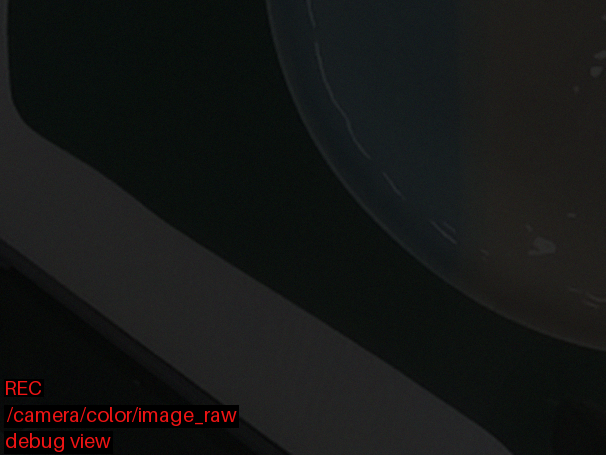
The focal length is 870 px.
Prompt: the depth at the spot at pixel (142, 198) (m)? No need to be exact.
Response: 0.37 meters

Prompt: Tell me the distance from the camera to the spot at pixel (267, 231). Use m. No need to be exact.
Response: 0.33 meters

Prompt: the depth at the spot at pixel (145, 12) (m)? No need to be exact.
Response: 0.32 meters

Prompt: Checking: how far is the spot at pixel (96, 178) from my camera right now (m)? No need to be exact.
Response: 0.38 meters

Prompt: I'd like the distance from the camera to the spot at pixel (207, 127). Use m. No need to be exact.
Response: 0.33 meters

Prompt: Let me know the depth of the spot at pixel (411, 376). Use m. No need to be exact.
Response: 0.32 meters

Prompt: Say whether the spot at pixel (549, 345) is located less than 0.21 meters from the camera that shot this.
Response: no

